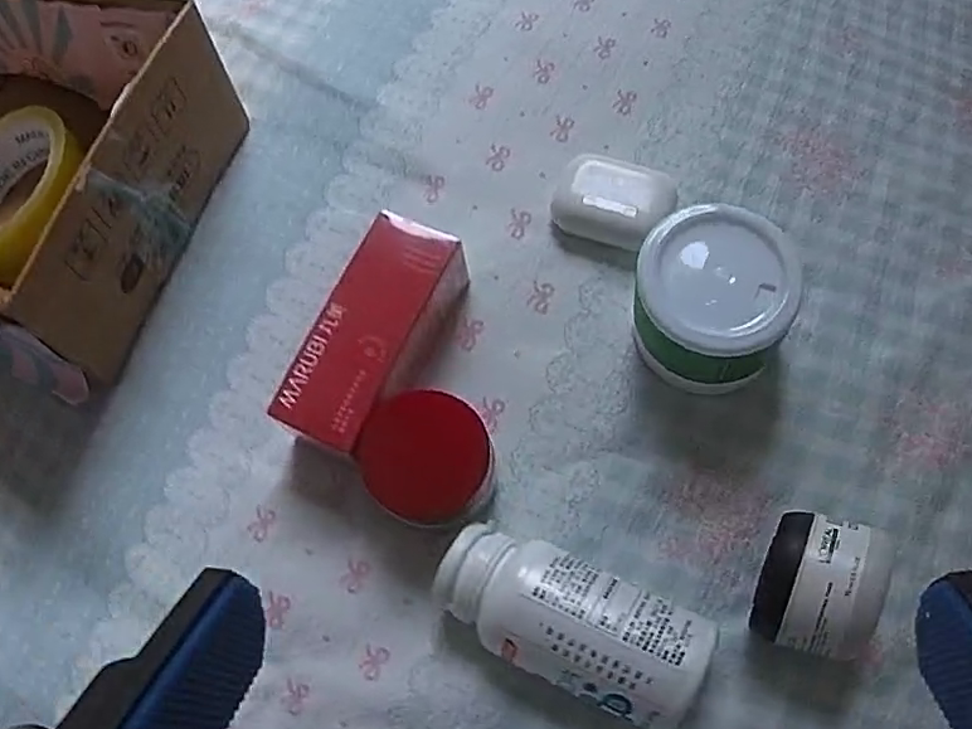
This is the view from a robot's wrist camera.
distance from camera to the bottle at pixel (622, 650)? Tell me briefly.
It's roughly 26.2 centimeters from the lens.
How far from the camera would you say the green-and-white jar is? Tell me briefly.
Close to 31.0 centimeters.
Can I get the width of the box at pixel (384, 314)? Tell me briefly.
4.8 centimeters, roughly.
